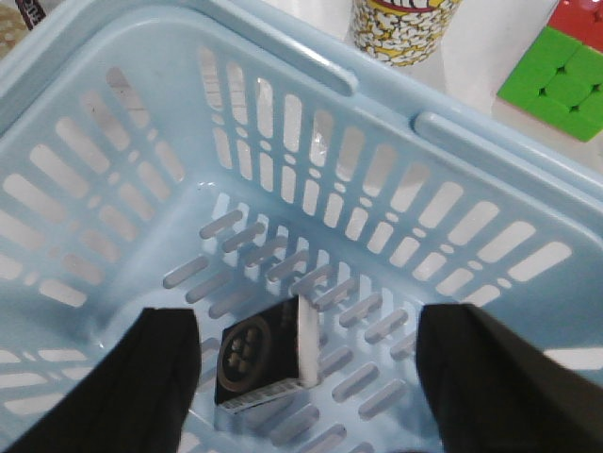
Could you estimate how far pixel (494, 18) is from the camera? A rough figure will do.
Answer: 46 centimetres
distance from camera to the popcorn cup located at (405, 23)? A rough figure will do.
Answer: 38 centimetres
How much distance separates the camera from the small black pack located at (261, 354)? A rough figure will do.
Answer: 27 centimetres
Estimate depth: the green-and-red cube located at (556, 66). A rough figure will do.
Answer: 36 centimetres
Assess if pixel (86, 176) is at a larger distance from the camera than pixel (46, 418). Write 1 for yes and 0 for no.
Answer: 1
